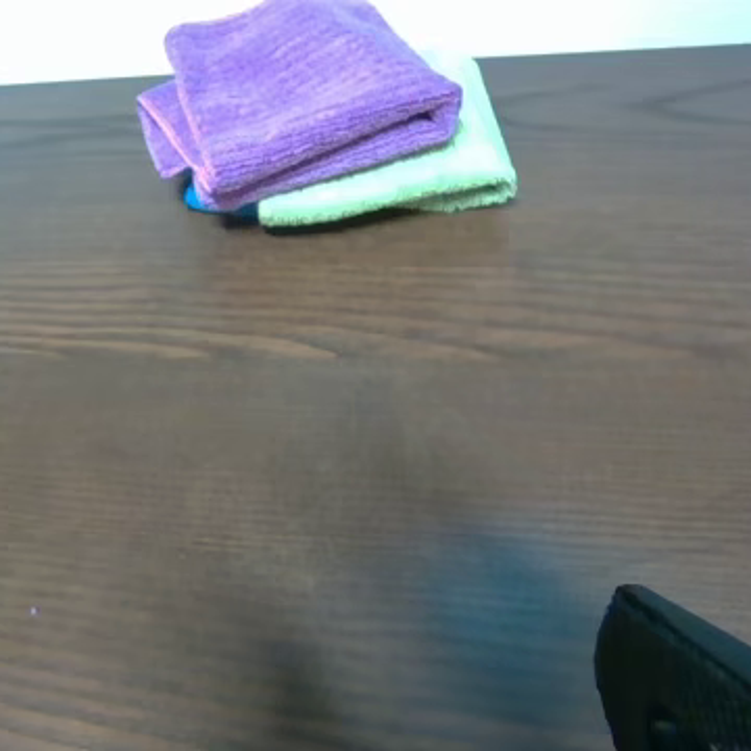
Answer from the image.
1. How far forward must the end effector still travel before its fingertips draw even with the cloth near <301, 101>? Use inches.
About 12.5 inches.
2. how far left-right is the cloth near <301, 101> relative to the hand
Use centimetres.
Right 1.1 centimetres.
